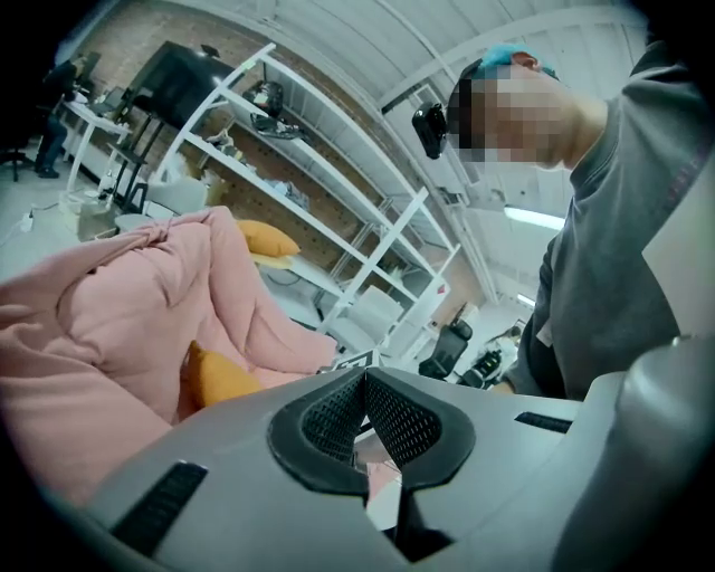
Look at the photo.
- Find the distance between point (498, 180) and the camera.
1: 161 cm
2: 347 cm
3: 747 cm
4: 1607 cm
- 1
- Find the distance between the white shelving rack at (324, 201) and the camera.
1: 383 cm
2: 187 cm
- 2
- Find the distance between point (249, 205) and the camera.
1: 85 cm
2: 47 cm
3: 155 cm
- 3
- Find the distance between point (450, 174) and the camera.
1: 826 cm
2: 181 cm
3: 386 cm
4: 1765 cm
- 2
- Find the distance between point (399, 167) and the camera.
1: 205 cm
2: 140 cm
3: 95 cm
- 1
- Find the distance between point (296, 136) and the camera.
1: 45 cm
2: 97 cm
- 2
